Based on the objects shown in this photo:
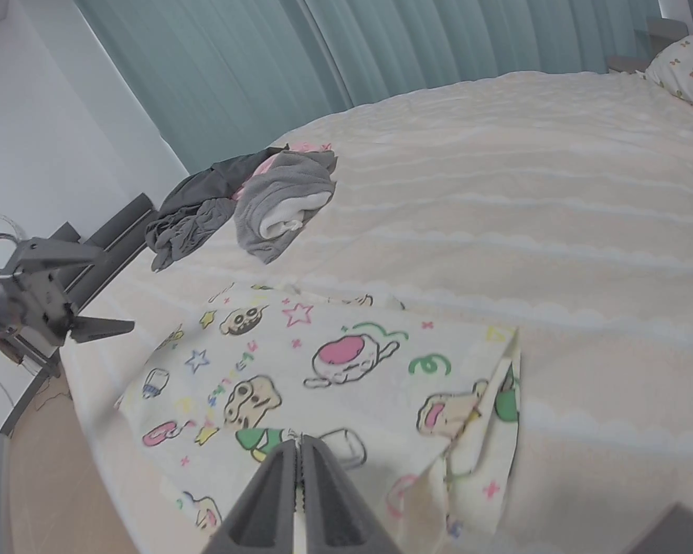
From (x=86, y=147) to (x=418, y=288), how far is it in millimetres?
2553

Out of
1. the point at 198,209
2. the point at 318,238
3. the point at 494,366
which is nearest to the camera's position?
the point at 494,366

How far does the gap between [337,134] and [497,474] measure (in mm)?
933

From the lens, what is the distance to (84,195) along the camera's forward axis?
145.2cm

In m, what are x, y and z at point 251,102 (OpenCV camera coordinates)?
(-0.570, -1.155, 1.545)

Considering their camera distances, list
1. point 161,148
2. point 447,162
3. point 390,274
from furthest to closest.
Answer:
point 161,148 → point 447,162 → point 390,274

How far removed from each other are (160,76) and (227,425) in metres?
2.431

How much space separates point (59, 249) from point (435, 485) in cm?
27.9

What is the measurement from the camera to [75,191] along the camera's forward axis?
1.391 metres

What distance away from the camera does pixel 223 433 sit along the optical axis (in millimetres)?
131

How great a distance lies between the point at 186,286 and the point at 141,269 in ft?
1.103

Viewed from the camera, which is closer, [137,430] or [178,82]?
[137,430]

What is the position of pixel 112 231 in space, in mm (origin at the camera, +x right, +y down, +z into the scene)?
(-1770, -398, 1600)

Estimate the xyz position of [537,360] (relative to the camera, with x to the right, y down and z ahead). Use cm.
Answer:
(12.8, 5.1, 15.9)

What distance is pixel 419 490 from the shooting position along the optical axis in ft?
0.296

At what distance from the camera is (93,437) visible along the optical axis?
0.207 m

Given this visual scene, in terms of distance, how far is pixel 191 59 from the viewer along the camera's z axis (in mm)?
1352

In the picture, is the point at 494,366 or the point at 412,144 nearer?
the point at 494,366

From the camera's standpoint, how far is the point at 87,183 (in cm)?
145.9

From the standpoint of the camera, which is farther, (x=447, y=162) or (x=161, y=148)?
(x=161, y=148)

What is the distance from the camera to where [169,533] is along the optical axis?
119 mm

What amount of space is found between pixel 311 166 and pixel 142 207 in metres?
2.140

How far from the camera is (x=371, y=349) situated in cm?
16.1
